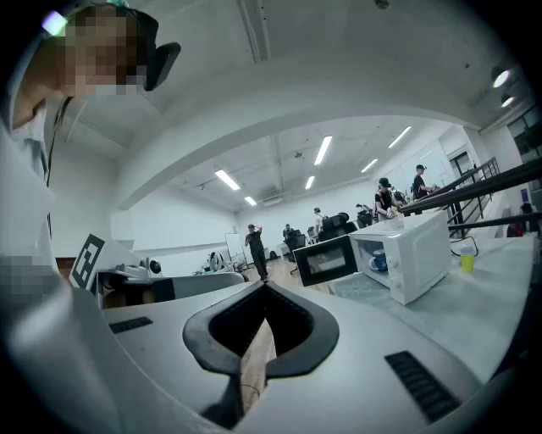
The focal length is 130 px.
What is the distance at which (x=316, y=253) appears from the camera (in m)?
0.706

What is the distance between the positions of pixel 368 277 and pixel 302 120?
1.409m

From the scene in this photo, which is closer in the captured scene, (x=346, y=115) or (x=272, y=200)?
(x=346, y=115)

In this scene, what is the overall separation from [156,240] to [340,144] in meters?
5.705

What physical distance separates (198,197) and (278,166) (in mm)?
2822

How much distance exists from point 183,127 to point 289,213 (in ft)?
15.185

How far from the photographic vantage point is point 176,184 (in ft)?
9.871

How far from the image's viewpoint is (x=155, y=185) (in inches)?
50.17

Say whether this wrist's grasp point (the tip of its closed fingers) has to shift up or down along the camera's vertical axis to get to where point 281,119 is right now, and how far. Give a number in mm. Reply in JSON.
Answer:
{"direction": "up", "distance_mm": 975}

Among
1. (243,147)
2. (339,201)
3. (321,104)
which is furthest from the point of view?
(339,201)

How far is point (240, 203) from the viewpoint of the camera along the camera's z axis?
555.5cm

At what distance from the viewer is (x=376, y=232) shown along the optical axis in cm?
43.2

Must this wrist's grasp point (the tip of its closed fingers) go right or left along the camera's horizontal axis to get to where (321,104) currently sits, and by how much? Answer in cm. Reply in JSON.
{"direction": "right", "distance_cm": 49.4}

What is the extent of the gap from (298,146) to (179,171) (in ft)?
10.938

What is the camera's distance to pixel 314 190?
5.190m

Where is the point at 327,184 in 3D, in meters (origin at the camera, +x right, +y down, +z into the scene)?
(2.428, -1.442, 5.090)

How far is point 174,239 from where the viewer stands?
252.1cm

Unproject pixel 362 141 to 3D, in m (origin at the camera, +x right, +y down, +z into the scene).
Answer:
(3.288, -2.710, 3.554)

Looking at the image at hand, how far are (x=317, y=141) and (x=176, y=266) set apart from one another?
4984 mm

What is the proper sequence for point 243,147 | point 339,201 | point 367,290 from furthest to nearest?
point 339,201 → point 243,147 → point 367,290

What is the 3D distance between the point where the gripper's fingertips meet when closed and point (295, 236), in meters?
3.072

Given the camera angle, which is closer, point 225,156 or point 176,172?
point 176,172

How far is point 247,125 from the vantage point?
39.82 inches

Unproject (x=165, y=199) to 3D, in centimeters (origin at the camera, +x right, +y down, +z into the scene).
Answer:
(-254.1, -44.7, 256.1)

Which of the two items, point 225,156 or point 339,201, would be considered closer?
point 225,156

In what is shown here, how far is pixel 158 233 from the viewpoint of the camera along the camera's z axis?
2.180 m

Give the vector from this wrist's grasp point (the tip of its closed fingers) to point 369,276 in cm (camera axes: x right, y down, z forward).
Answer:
(53.5, 26.0, 43.6)
